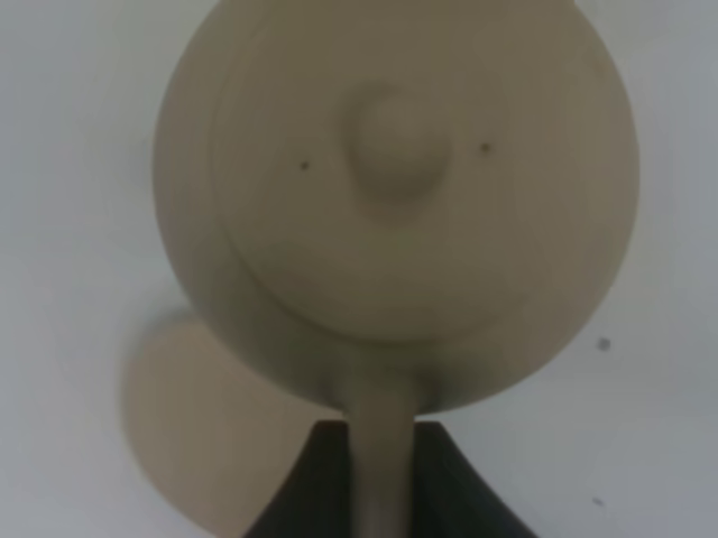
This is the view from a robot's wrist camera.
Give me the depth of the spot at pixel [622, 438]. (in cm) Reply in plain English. The estimated depth of the spot at pixel [622, 438] from the camera is 24.0cm.
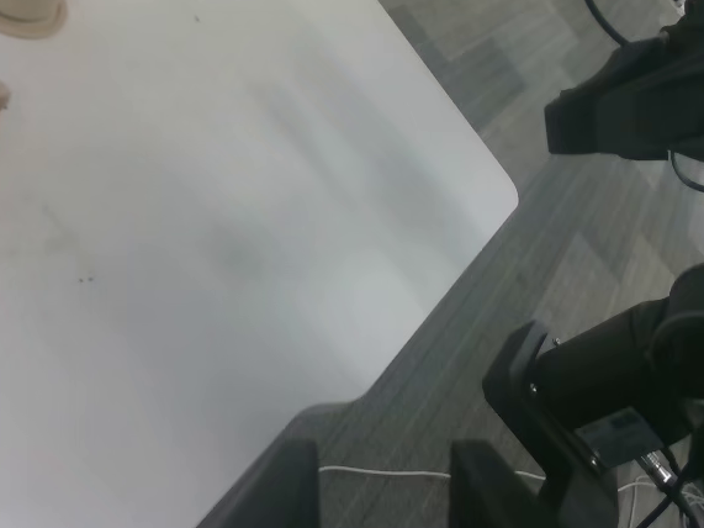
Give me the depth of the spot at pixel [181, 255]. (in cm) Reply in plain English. The estimated depth of the spot at pixel [181, 255] from the camera is 39.9cm.
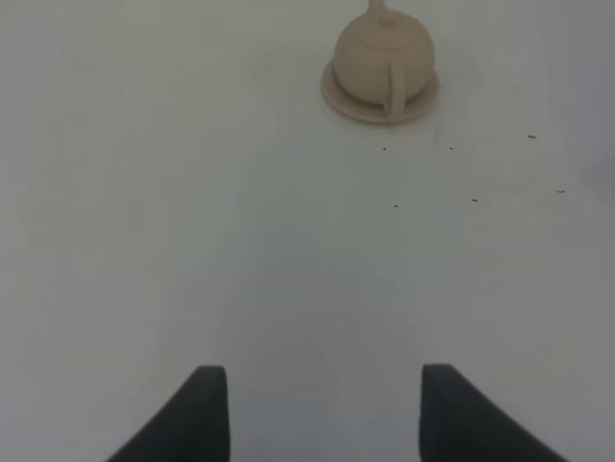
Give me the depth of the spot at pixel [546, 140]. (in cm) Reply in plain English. The estimated depth of the spot at pixel [546, 140] from the camera is 45.4cm.
